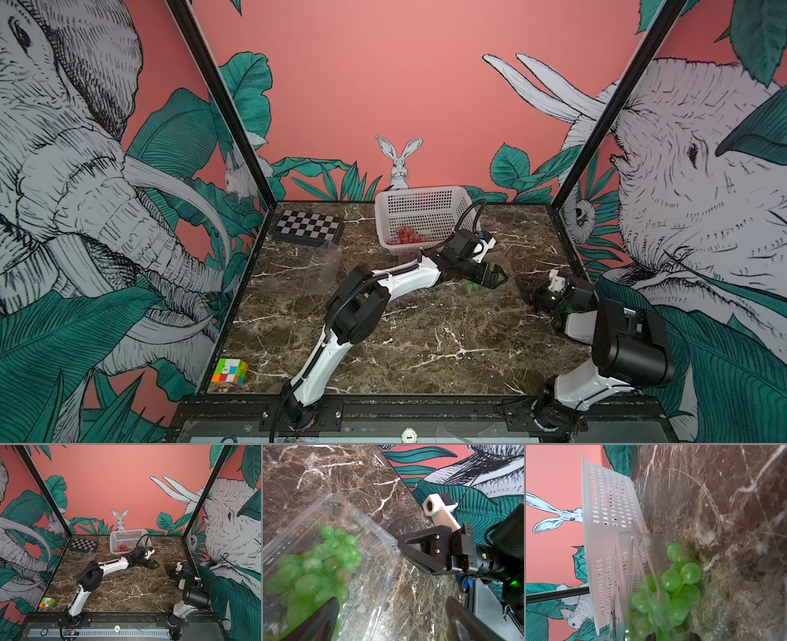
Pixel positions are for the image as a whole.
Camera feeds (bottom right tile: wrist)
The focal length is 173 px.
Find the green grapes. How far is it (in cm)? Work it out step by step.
Position in the image: (676, 582)
Opposite edges: (663, 574), (679, 587)
Apparent size = √((679 − 663)² + (587 − 574)²) = 21 px
True size ≈ 1.8 cm
Distance = focal length × true size ÷ apparent size = 173 × 1.8 ÷ 21 = 14.8 cm
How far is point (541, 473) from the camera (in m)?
0.435
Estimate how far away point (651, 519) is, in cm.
30.4
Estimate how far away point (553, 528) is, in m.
0.581
